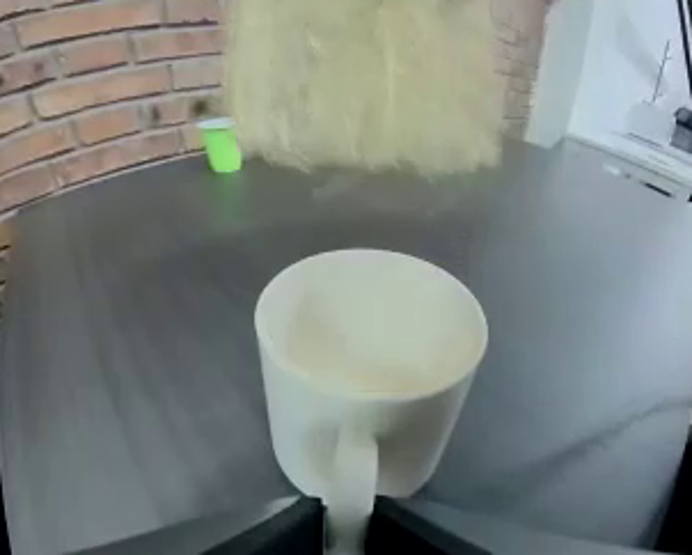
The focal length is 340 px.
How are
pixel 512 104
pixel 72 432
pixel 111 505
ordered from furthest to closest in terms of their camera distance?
pixel 512 104 > pixel 72 432 > pixel 111 505

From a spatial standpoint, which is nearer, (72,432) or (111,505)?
(111,505)

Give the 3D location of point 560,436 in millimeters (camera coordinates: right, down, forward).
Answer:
(132, 93, 176)

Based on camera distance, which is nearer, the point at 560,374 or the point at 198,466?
the point at 198,466

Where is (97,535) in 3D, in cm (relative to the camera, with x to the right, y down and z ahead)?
(-12.4, 12.3, 11.9)

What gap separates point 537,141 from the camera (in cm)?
159.9

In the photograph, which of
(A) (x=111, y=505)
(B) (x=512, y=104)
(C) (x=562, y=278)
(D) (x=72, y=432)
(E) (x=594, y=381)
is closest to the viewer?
(A) (x=111, y=505)

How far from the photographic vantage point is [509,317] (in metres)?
0.272

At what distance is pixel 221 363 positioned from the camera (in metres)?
0.222

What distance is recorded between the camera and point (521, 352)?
23.8cm

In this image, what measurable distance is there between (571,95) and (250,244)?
1876mm

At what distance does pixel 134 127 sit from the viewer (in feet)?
1.880

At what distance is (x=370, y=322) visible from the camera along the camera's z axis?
158 mm

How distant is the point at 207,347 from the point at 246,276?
0.093 metres

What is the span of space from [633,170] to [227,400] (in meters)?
1.859

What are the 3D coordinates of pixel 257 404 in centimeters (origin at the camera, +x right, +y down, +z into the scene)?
(-5.4, 7.6, 19.5)

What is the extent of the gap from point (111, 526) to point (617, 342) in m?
0.378

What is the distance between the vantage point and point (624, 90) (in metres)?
1.505

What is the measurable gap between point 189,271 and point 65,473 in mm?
205

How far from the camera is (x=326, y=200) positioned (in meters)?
0.469

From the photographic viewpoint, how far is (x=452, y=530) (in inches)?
2.81

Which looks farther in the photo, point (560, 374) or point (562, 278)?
point (562, 278)

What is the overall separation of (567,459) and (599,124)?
2.109m
